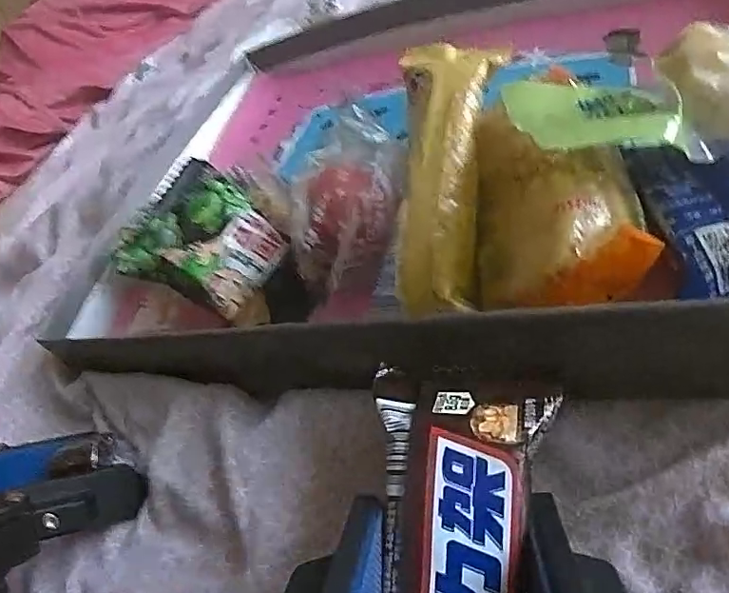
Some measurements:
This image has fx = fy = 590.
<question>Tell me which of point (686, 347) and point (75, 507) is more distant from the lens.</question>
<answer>Ranking point (686, 347) and point (75, 507) by depth, the farther comes out as point (75, 507).</answer>
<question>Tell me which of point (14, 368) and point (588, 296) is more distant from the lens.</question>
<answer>Ranking point (14, 368) and point (588, 296) by depth, the farther comes out as point (14, 368).</answer>
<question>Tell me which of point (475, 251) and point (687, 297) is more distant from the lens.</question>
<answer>Ranking point (475, 251) and point (687, 297) by depth, the farther comes out as point (475, 251).</answer>
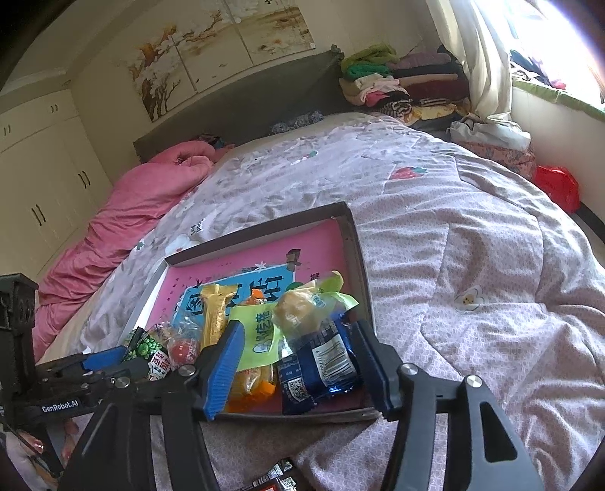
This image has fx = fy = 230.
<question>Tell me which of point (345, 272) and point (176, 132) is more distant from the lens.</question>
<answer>Ranking point (345, 272) and point (176, 132) by depth, the farther comes out as point (176, 132).</answer>
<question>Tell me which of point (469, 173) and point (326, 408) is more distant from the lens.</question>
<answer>Ranking point (469, 173) and point (326, 408) by depth, the farther comes out as point (469, 173).</answer>
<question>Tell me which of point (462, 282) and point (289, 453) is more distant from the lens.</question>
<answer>Ranking point (462, 282) and point (289, 453) by depth, the farther comes out as point (462, 282).</answer>
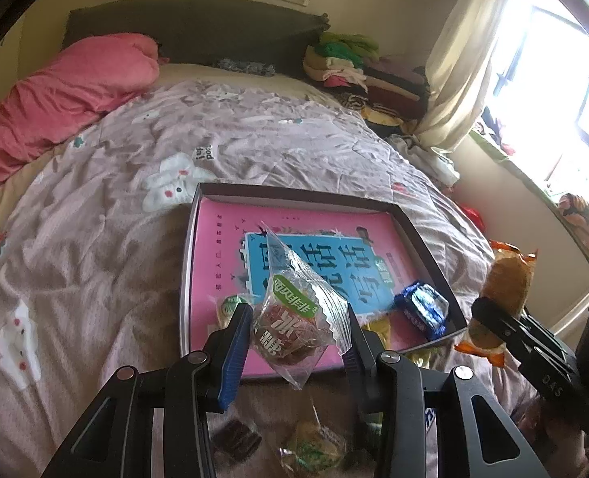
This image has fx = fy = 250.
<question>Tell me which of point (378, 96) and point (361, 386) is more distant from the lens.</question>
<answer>Ranking point (378, 96) and point (361, 386) by depth, the farther comes out as point (378, 96).</answer>
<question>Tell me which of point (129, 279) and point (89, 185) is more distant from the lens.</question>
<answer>Ranking point (129, 279) and point (89, 185) by depth, the farther comes out as point (89, 185).</answer>
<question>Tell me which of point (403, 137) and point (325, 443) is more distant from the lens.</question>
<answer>Ranking point (403, 137) and point (325, 443) by depth, the farther comes out as point (403, 137).</answer>
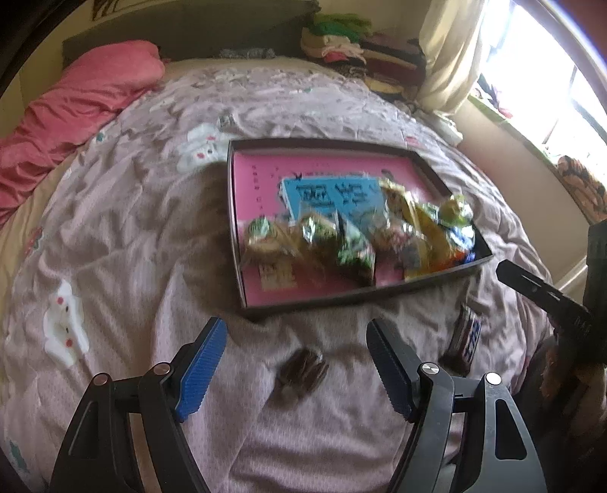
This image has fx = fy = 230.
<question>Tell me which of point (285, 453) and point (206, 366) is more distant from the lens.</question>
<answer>Ranking point (285, 453) and point (206, 366) by depth, the farther comes out as point (285, 453).</answer>
